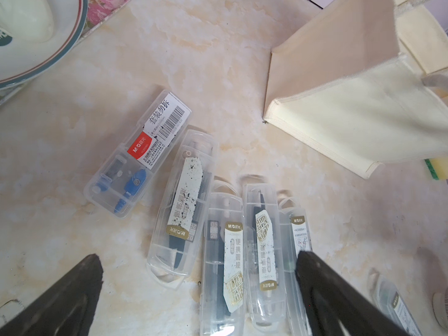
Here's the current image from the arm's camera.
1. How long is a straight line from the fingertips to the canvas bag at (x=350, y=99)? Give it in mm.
237 millimetres
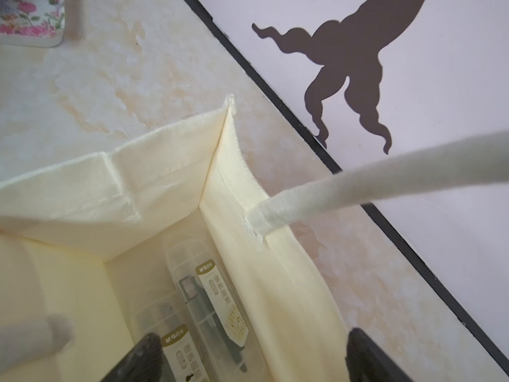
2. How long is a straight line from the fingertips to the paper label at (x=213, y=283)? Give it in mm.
132 millimetres
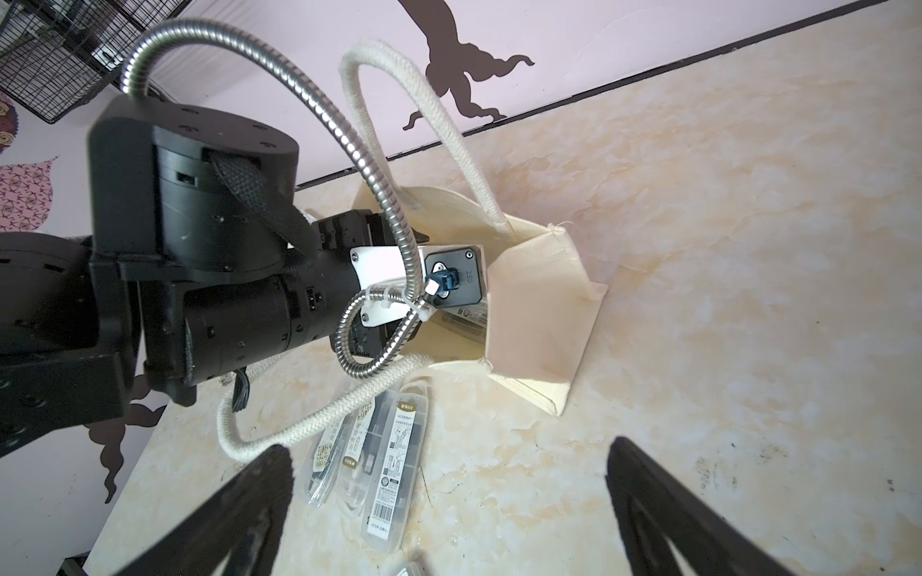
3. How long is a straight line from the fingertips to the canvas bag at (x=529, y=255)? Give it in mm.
154 millimetres
